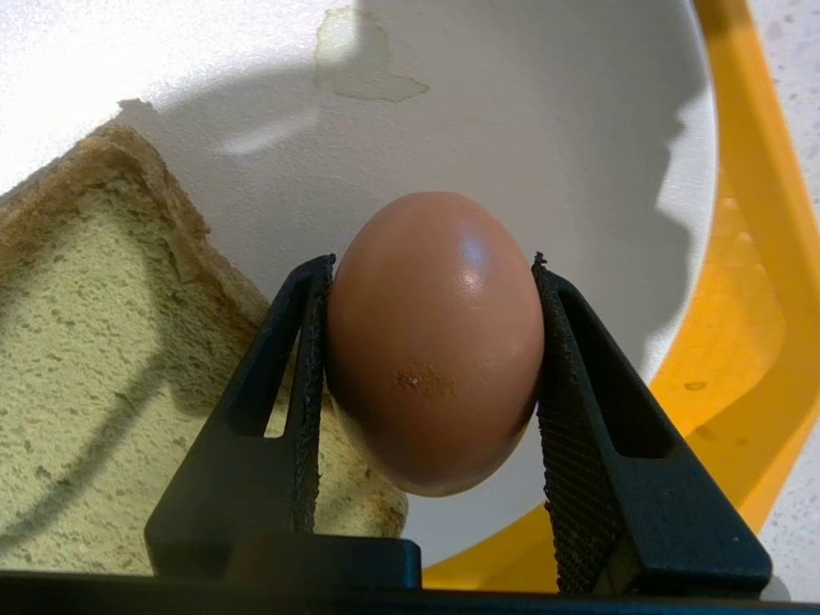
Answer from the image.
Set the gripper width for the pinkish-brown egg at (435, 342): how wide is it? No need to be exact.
4 centimetres

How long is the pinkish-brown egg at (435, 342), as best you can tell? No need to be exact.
6 centimetres

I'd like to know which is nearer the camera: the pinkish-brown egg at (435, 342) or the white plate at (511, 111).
the pinkish-brown egg

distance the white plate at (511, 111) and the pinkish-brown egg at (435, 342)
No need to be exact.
5 centimetres

